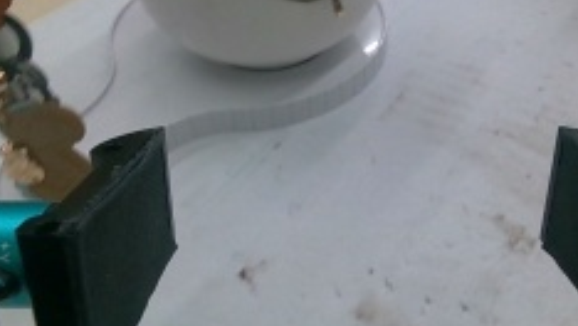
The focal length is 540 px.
Input: Tell me the distance from the viewpoint to the bowl at (260, 8). A rough figure will do.
Output: 9 inches
Input: What distance separates pixel (245, 292) from the camera? A rough figure will do.
Output: 9 inches
Input: Pixel (6, 151) closer than 5 inches to the lens? Return a boolean.
Output: false
Input: Need depth of pixel (198, 25) from the camera. A rough figure will do.
Output: 10 inches
Input: Find the distance between pixel (332, 290) and the camera. A rough figure will do.
Output: 8 inches
Input: Estimate how far the bowl at (260, 8) lies from pixel (332, 290) in the physical scene. A rough figure will do.
Output: 5 inches
